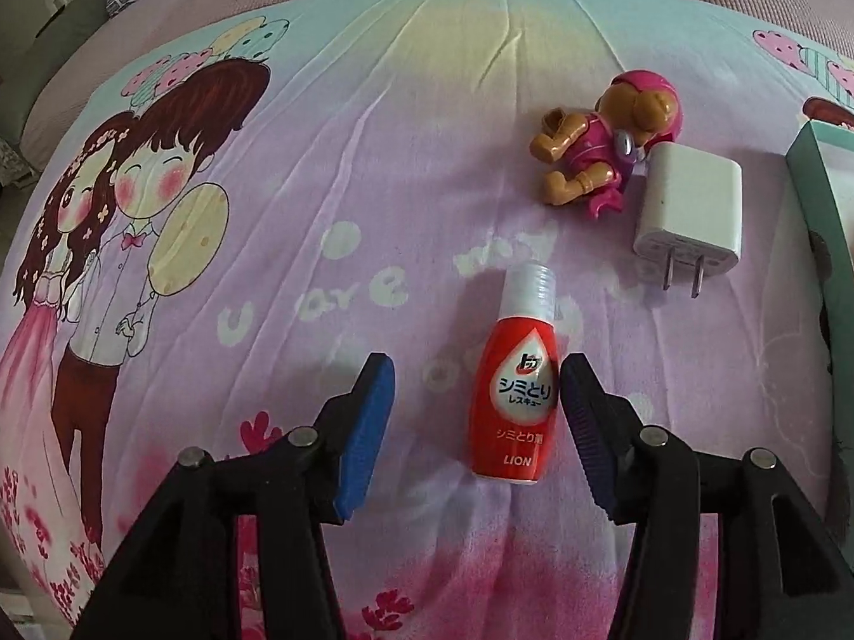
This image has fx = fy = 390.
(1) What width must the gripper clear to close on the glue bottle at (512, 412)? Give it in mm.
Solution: About 25 mm
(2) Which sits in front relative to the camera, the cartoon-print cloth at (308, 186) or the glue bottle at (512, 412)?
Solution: The glue bottle
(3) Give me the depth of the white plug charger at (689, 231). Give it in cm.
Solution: About 12.3 cm
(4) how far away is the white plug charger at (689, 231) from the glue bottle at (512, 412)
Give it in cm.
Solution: About 8.6 cm
